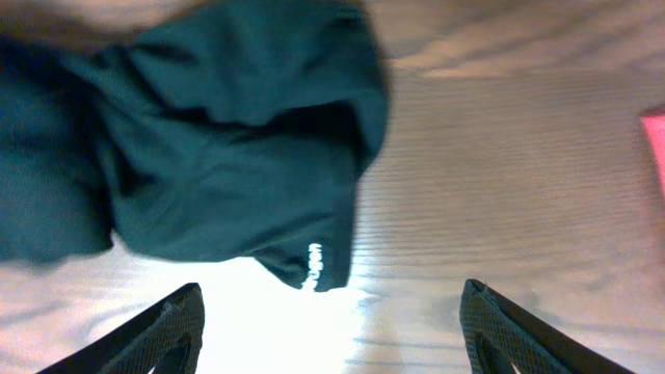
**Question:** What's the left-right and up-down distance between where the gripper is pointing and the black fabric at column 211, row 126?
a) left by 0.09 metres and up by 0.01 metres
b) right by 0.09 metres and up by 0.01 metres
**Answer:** a) left by 0.09 metres and up by 0.01 metres

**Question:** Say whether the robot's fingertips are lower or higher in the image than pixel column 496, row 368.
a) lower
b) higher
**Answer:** b) higher

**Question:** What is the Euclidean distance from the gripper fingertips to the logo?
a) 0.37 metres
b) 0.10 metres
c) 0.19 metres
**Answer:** c) 0.19 metres

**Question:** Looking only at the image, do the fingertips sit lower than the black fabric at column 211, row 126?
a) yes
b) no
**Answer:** a) yes

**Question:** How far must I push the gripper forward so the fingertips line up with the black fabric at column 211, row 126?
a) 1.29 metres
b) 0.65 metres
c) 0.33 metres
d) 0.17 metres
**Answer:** d) 0.17 metres

